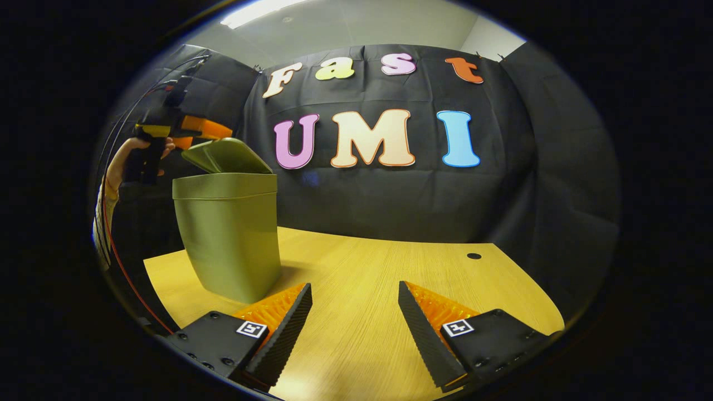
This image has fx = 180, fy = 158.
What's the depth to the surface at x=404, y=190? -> 68.7 cm
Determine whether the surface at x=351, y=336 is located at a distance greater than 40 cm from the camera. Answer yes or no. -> No
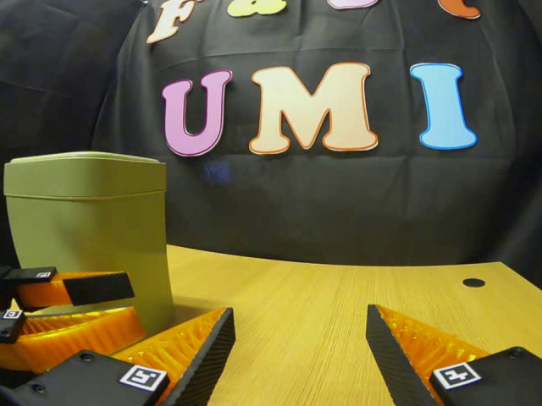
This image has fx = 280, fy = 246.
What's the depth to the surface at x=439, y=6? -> 51.7 cm
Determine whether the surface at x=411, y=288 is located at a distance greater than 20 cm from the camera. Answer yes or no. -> Yes
